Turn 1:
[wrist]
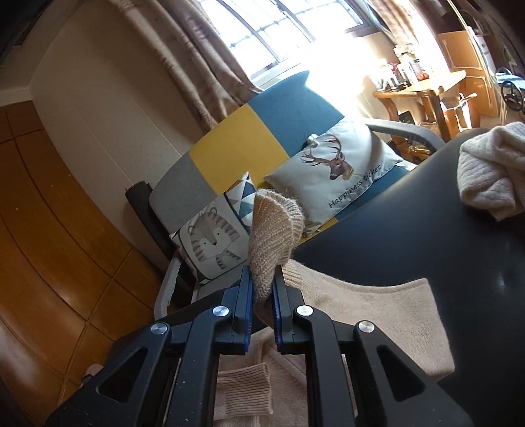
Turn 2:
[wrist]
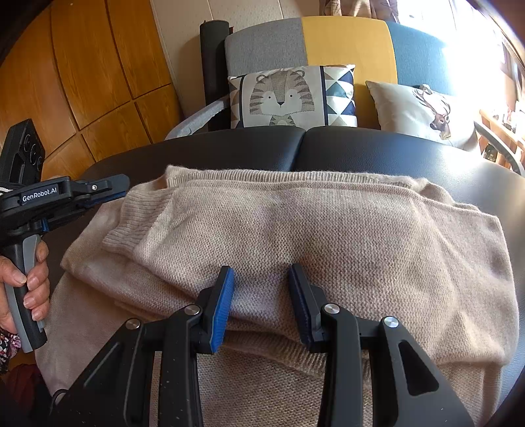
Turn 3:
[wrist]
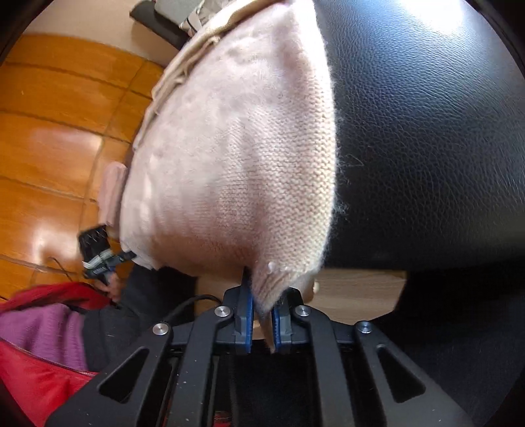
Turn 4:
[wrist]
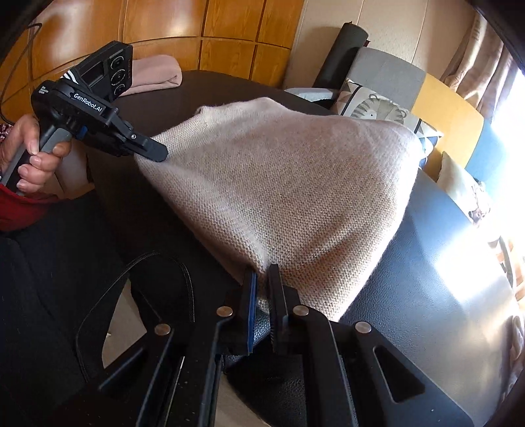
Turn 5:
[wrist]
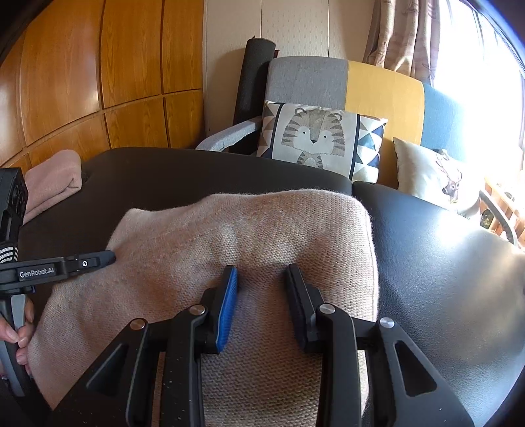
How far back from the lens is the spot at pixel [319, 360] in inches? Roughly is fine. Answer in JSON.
{"result_in": 3}

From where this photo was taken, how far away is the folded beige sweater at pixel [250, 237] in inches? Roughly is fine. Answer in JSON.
{"result_in": 5}

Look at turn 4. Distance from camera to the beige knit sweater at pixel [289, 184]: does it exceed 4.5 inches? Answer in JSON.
{"result": true}

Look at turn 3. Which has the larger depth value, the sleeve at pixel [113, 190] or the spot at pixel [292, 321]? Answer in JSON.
{"result": "sleeve at pixel [113, 190]"}

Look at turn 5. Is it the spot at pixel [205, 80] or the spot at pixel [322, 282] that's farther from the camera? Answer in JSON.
{"result": "spot at pixel [205, 80]"}

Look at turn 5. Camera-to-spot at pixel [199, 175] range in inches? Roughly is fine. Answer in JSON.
{"result_in": 14}

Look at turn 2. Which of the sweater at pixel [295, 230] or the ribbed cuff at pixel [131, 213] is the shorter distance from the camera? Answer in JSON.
{"result": "sweater"}

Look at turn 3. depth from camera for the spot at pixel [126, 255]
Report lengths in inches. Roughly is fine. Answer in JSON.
{"result_in": 12}

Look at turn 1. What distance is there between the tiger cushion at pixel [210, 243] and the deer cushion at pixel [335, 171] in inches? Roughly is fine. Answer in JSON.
{"result_in": 24}

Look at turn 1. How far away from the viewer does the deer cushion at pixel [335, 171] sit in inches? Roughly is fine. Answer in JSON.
{"result_in": 28}

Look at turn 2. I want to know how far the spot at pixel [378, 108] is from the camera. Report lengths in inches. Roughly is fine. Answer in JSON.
{"result_in": 23}

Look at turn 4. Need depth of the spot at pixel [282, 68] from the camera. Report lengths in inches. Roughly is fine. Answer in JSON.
{"result_in": 47}

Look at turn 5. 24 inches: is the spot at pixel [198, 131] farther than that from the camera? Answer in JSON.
{"result": true}

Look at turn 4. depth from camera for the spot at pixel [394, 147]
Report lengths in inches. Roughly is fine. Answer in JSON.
{"result_in": 7}

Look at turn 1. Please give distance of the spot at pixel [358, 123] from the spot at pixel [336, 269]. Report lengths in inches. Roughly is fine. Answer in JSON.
{"result_in": 28}

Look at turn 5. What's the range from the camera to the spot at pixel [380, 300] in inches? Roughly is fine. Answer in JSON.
{"result_in": 6}

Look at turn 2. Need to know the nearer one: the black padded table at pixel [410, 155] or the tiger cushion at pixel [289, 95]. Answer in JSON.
{"result": "black padded table"}

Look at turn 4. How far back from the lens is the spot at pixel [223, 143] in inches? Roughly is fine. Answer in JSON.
{"result_in": 7}

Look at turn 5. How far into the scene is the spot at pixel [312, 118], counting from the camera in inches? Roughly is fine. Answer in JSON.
{"result_in": 28}

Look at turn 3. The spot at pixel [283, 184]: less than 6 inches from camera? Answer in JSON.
{"result": true}

